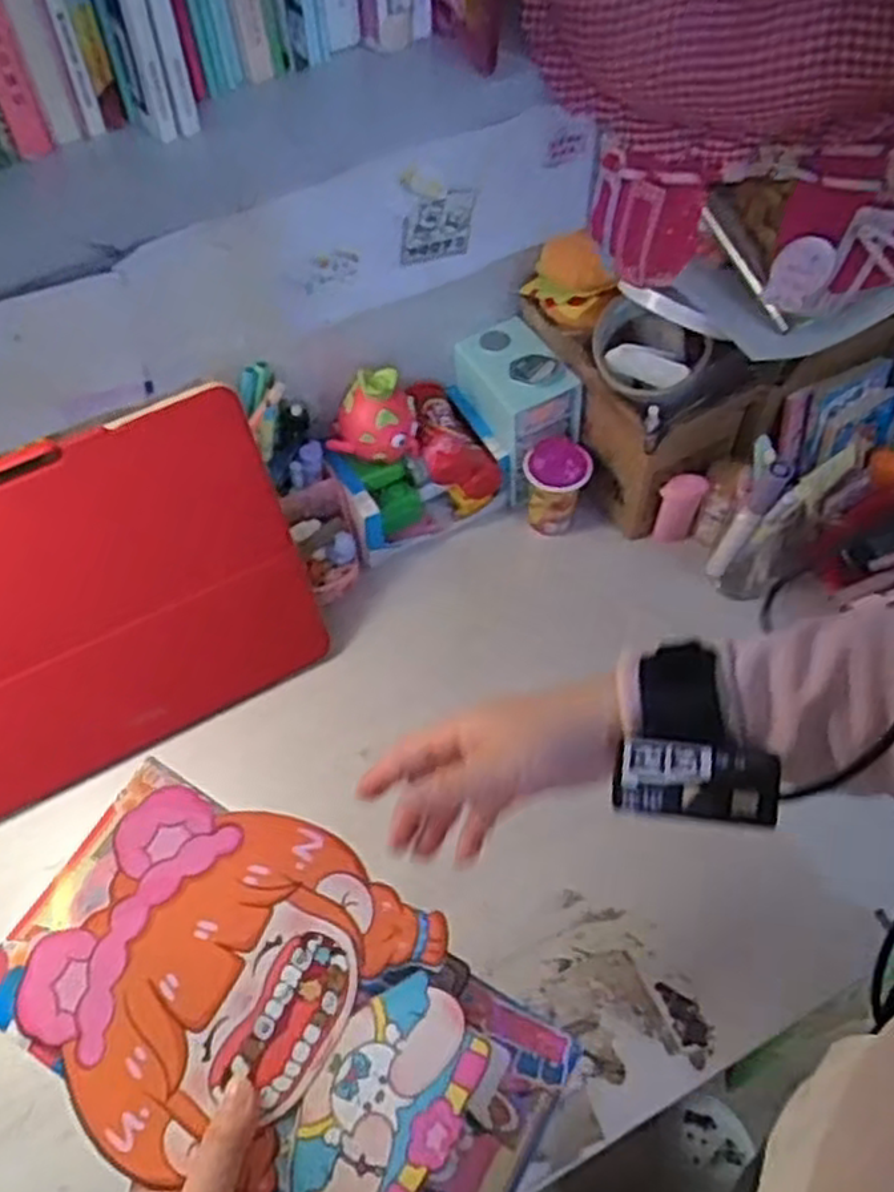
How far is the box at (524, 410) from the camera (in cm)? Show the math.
Edge pixels: (452, 355), (525, 494)
Real size: about 13.0 cm
Size in the image = sqrt((525 - 452)^2 + (494 - 355)^2) = 157 px
Focal length: about 920 px
Distance = focal length * real size / size in the image = 920 * 13.0 / 157 = 76.2 cm
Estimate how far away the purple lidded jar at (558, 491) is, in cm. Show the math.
Edge pixels: (557, 436), (557, 534)
Real size: about 8.1 cm
Size in the image = 534 - 436 = 98 px
Distance = focal length * real size / size in the image = 920 * 8.1 / 98 = 76.0 cm
